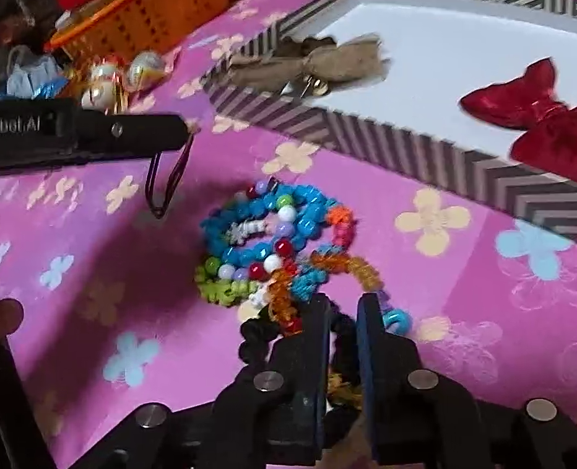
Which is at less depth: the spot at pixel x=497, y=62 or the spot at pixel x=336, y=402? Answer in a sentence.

That's the spot at pixel x=336, y=402.

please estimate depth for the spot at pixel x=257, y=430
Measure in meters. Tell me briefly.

About 0.067 metres.

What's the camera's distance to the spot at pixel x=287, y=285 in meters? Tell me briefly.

Roughly 0.173 metres.

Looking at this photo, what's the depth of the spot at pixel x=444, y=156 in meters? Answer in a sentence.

It's about 0.165 metres away.

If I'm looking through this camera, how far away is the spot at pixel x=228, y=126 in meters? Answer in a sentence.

I'd estimate 0.305 metres.

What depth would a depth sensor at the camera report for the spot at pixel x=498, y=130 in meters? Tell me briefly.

Close to 0.197 metres.

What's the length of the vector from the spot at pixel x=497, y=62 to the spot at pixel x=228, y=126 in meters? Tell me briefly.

About 0.221 metres, straight-line.

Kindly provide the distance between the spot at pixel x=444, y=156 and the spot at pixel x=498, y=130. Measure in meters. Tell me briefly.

About 0.066 metres apart.

